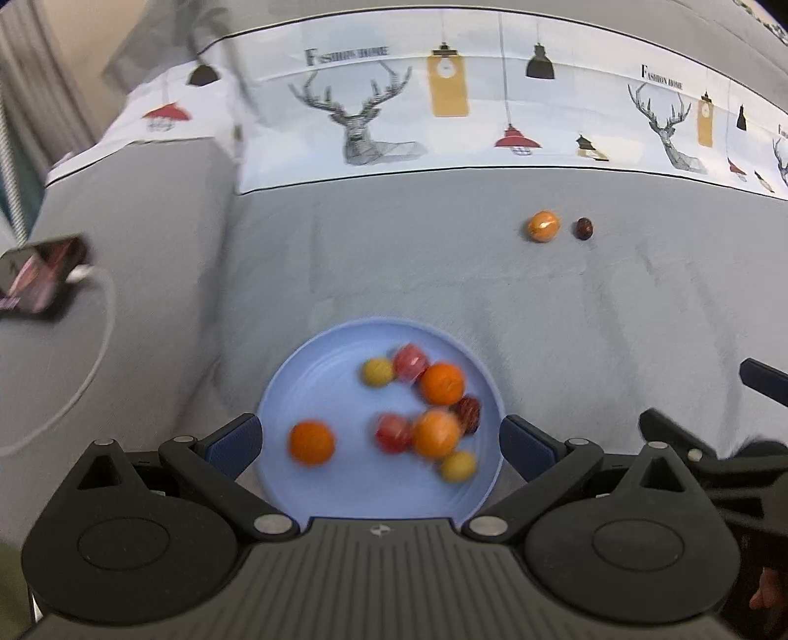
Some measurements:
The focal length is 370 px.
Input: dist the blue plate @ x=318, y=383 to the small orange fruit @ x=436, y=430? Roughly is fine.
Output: around 11 centimetres
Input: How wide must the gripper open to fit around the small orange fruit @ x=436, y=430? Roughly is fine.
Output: around 4 centimetres
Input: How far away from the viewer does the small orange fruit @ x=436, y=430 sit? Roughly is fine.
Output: around 26 centimetres
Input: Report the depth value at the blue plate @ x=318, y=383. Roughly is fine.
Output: around 31 centimetres
